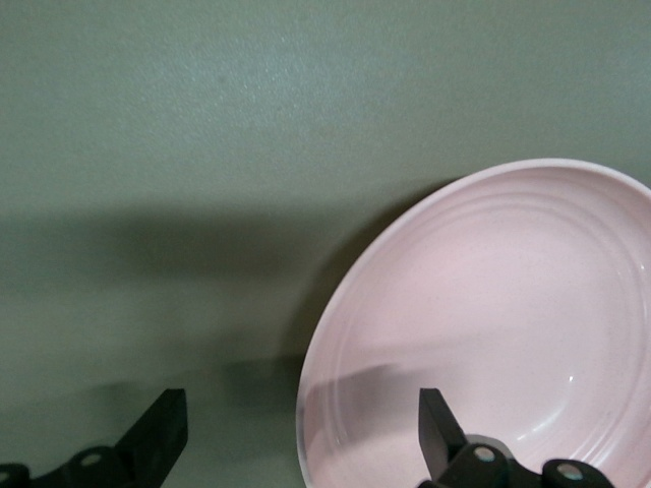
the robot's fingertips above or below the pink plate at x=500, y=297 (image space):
below
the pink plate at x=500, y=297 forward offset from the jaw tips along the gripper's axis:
2.0 centimetres
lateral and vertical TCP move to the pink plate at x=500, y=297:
9.0 centimetres to the right, 3.8 centimetres up
